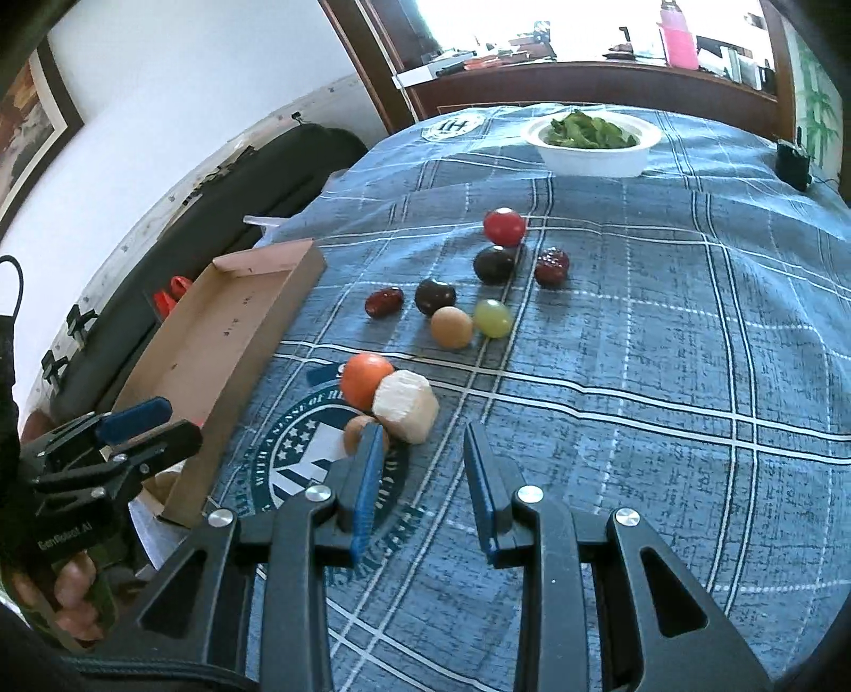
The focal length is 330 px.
Using clock directions with 12 straight ahead, is the blue plaid cloth located at (681,385) nearer 3 o'clock or 9 o'clock for someone behind the camera facing the same way? -> 3 o'clock
Would the part of the blue plaid cloth located at (681,385) survive a crop that discards the right half of the image? -> No
